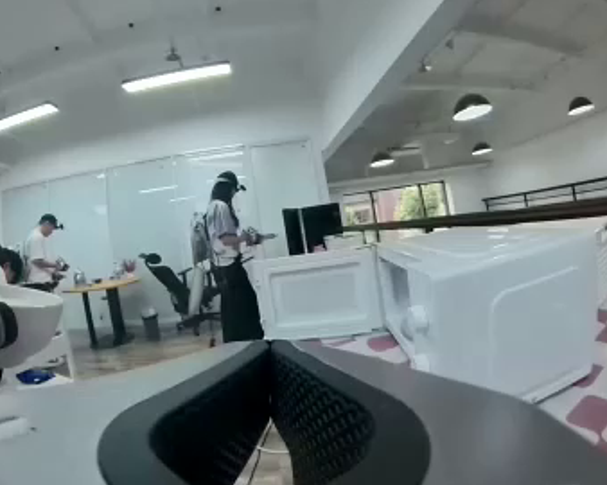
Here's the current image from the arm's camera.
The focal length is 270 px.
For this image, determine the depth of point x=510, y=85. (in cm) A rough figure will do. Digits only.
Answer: 410
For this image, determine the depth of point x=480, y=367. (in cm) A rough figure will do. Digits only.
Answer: 34
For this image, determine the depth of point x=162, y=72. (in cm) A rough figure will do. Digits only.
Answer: 226
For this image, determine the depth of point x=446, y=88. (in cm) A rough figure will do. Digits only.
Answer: 426
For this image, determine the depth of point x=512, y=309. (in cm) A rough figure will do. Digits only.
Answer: 32
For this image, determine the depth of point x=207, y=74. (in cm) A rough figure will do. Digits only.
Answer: 246
